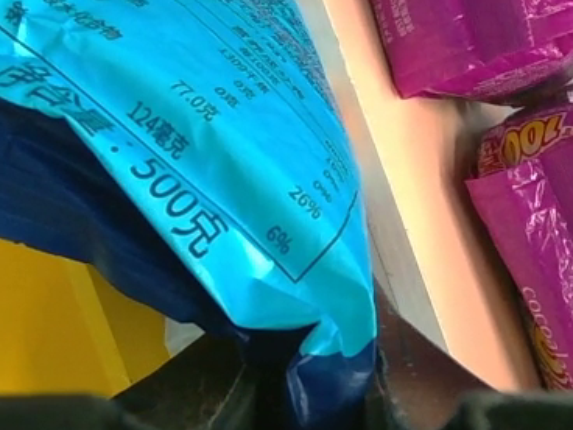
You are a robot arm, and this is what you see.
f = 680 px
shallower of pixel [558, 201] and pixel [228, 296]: pixel [228, 296]
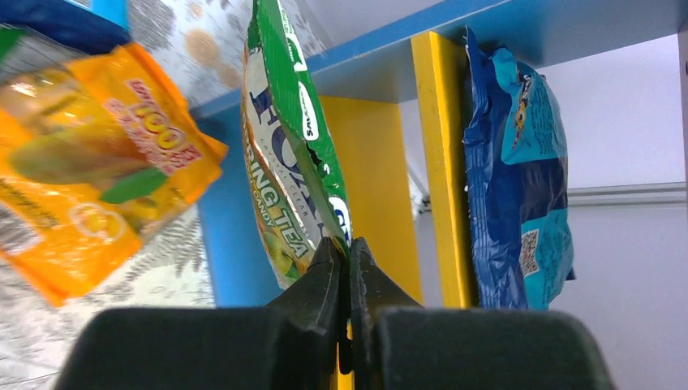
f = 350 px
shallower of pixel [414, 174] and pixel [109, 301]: pixel [109, 301]
